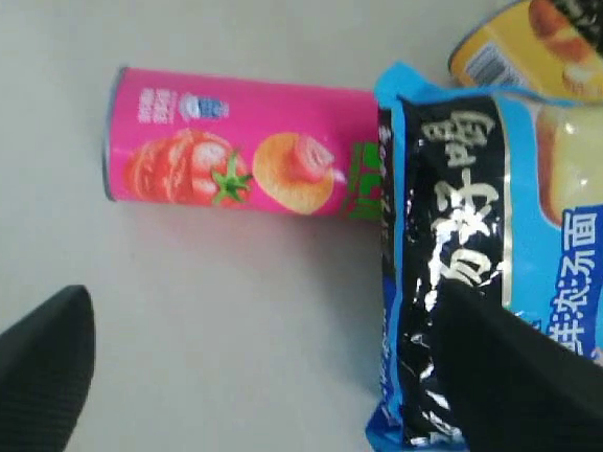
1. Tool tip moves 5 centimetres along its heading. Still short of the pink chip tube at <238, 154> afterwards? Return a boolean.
true
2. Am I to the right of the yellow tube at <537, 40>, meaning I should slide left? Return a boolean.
false
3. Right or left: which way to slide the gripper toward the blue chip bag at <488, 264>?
right
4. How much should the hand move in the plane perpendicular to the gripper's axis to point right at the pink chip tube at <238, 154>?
1.1 centimetres left / 0.4 centimetres up
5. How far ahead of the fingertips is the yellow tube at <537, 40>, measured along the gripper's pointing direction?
18.6 centimetres
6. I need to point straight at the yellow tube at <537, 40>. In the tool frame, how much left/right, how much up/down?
14.8 centimetres right / 4.4 centimetres up
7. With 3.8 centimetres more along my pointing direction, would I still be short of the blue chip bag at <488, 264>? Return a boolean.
true
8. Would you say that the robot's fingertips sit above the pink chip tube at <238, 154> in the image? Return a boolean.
false
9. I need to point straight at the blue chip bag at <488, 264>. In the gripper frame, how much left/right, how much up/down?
8.5 centimetres right / 2.7 centimetres down
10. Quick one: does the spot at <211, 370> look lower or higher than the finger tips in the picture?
lower
